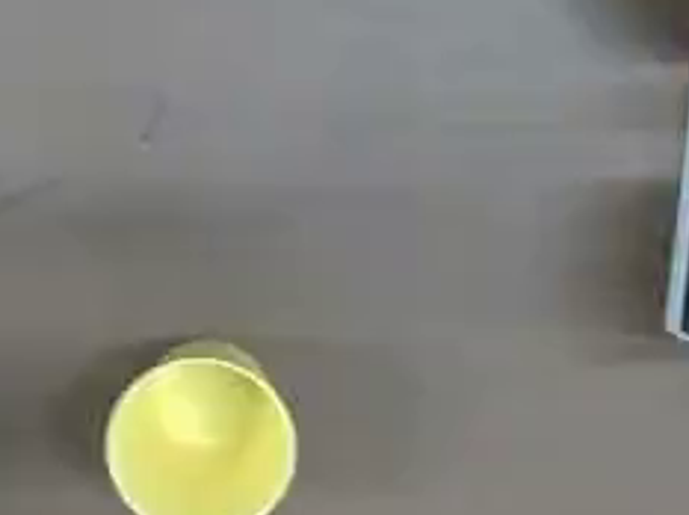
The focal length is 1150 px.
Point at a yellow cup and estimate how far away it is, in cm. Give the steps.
Position in the image: (202, 439)
Endpoints: (126, 502), (276, 392)
Size in pixels = sqrt((276 - 126)**2 + (502 - 392)**2) = 186 px
Real size ~ 7.5 cm
Depth = focal length * real size / size in pixels = 1150 * 7.5 / 186 = 46.4 cm
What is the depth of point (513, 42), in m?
0.513
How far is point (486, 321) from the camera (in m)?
0.536
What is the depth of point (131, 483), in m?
0.463
